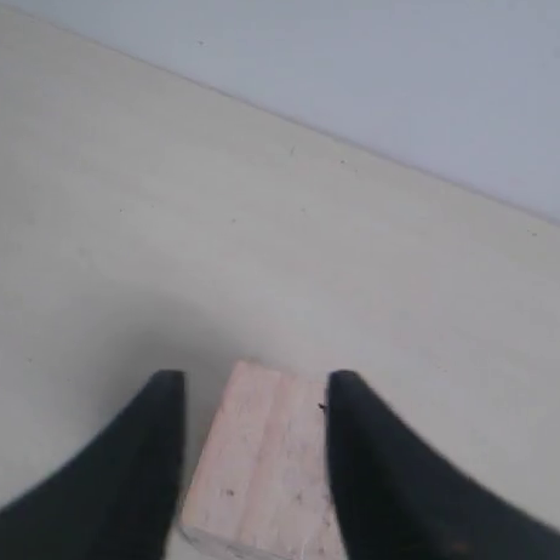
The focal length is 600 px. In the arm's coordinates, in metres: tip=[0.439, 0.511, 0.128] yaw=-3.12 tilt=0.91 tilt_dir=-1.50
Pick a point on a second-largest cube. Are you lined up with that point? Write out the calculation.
Second-largest cube: pixel (268, 461)
Where the gripper would land, going straight down: (262, 490)
Gap right in the image ≈ 0.002 m
Gap up in the image ≈ 0.010 m
Image right, in the arm's axes = (cos(yaw), sin(yaw)) = (cos(-3.12), sin(-3.12)) = (-1.000, -0.022)
Image up, in the arm's axes = (-sin(yaw), cos(yaw)) = (0.022, -1.000)
Move = gap right × image right + gap up × image up = 0.002 × (-1.000, -0.022) + 0.010 × (0.022, -1.000) = (-0.002, -0.010) m
Target = tip + move = (0.439, 0.511) + (-0.002, -0.010) = (0.437, 0.501) m
Length of the move = √((-0.002)² + (-0.010)²) = 0.010 m
Lined up (within 0.02 m)? 0.010 < 0.02, so yes
